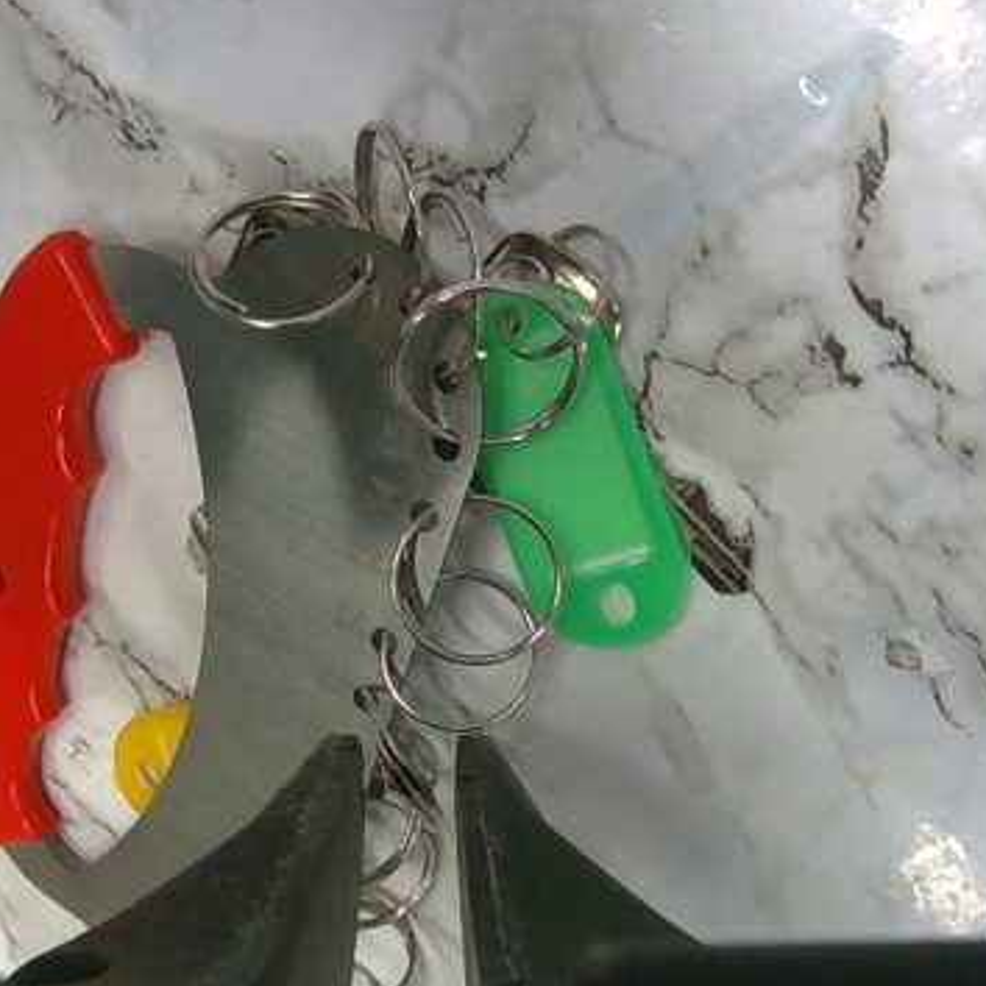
Input: If the image were flipped only top to bottom, which side of the green tag at column 583, row 472 would the yellow key at column 149, row 742 be on, left or right? Answer in JSON.
Output: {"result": "left"}
Input: Which one, the yellow key at column 149, row 742 or the green tag at column 583, row 472, is not the leftmost of the two? Answer in JSON.
Output: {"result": "the green tag"}
